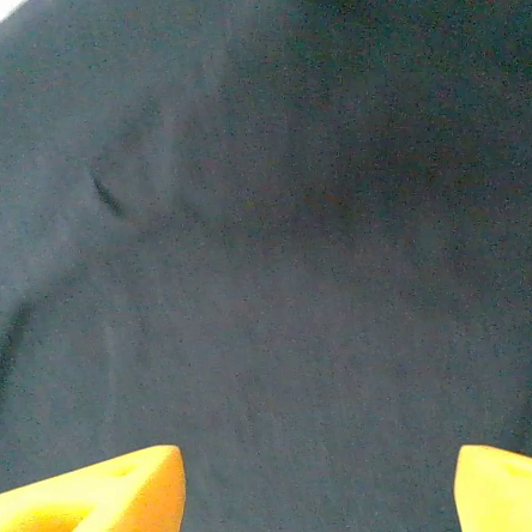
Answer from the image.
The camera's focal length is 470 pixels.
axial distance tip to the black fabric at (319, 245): 4 inches.
